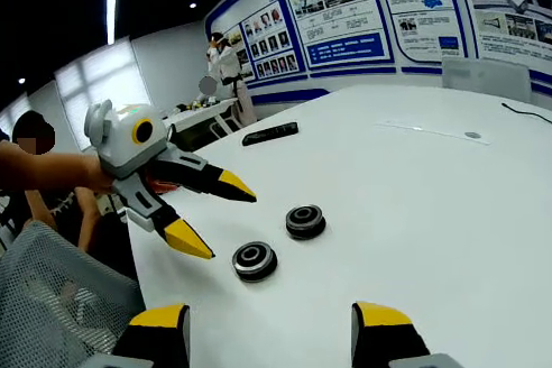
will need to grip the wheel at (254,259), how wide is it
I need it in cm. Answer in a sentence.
The real-world width of the wheel at (254,259) is close to 4.1 centimetres.

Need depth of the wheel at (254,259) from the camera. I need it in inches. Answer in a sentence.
Relative to the camera, the wheel at (254,259) sits at a depth of 8.7 inches.

